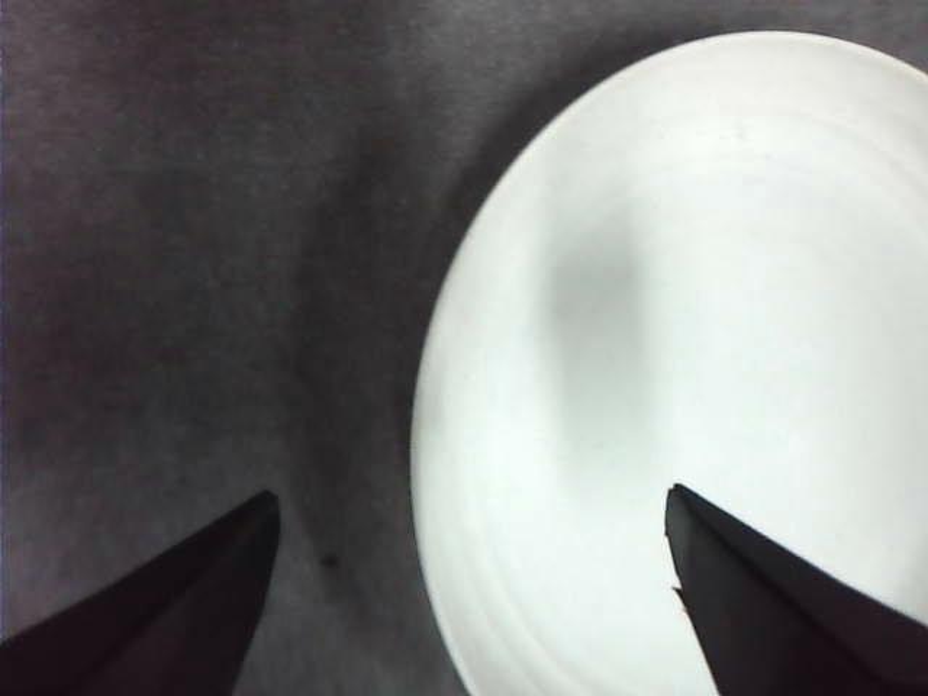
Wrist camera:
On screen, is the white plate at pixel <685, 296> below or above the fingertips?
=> above
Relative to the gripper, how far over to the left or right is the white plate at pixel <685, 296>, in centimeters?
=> 5.7 to the right
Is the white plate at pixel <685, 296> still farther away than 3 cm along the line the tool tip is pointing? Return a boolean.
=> true
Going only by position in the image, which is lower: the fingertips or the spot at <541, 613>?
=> the spot at <541, 613>
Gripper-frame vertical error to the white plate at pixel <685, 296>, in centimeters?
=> 2.1 up
